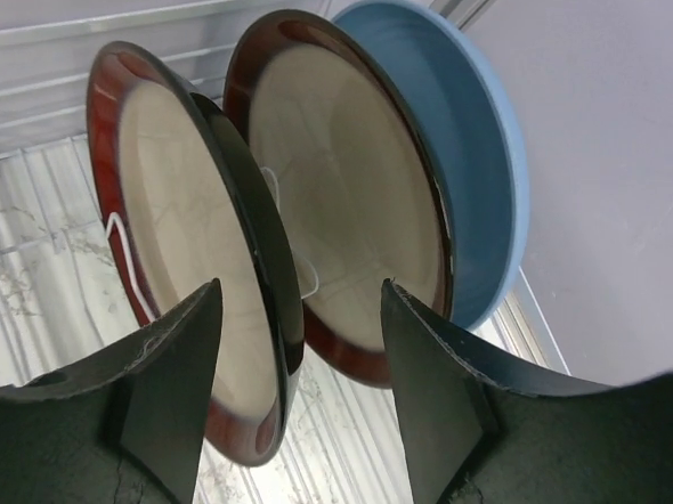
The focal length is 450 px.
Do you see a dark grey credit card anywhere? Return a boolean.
False
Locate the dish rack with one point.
<11, 105>
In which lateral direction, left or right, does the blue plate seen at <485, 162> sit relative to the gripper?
right
